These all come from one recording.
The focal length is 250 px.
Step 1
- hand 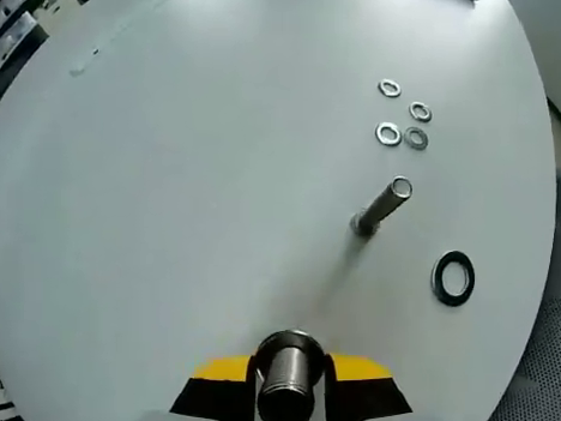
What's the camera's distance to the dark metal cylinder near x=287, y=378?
about 3.1 inches
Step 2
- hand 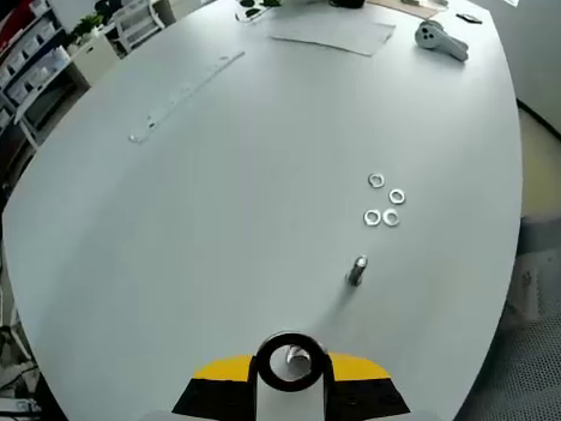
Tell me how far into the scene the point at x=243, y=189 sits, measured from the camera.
about 12.4 inches
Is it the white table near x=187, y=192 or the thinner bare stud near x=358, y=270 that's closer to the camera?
the thinner bare stud
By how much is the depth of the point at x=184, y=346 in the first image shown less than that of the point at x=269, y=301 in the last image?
4.2 inches
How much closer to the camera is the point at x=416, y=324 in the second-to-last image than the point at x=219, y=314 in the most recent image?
4.5 inches
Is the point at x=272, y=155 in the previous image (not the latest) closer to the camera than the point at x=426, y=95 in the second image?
yes
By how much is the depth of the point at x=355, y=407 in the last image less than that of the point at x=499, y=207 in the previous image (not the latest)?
3.6 inches
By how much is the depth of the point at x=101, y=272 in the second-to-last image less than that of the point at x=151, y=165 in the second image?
8.4 inches
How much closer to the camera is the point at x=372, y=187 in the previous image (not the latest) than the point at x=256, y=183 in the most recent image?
6.1 inches
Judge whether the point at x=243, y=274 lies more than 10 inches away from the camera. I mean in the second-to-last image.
no
